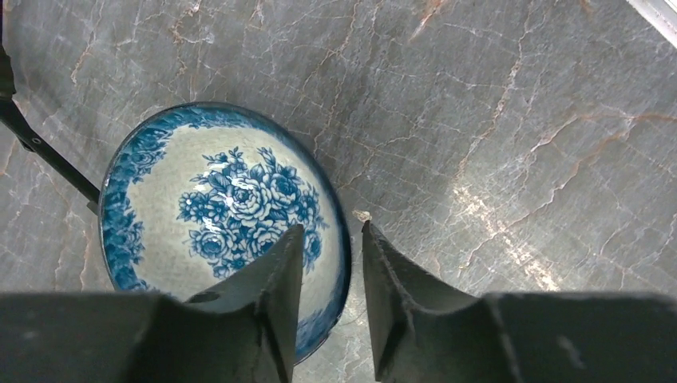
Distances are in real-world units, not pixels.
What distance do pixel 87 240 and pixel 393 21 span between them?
239mm

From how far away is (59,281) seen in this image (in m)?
0.245

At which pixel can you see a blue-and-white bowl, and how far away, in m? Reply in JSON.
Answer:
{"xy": [231, 199], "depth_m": 0.156}

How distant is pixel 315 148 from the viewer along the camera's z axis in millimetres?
187

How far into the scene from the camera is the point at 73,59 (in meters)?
0.217

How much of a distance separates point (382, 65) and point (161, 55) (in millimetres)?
131

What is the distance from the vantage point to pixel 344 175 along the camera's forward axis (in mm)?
185

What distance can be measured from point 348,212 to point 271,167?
5.7 cm

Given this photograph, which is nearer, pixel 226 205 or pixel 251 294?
pixel 251 294

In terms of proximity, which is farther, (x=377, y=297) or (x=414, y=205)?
(x=414, y=205)

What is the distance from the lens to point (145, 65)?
0.205 m

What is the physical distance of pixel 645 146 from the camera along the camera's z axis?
0.151 meters

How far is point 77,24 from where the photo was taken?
21.3cm

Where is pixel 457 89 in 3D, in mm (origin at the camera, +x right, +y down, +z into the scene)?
(58, -50, 166)

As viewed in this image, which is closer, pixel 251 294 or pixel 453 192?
pixel 251 294

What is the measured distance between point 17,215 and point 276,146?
0.762 feet

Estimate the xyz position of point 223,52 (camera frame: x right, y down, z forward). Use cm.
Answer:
(-6.3, -7.9, 19.2)

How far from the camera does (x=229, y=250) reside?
0.531 feet
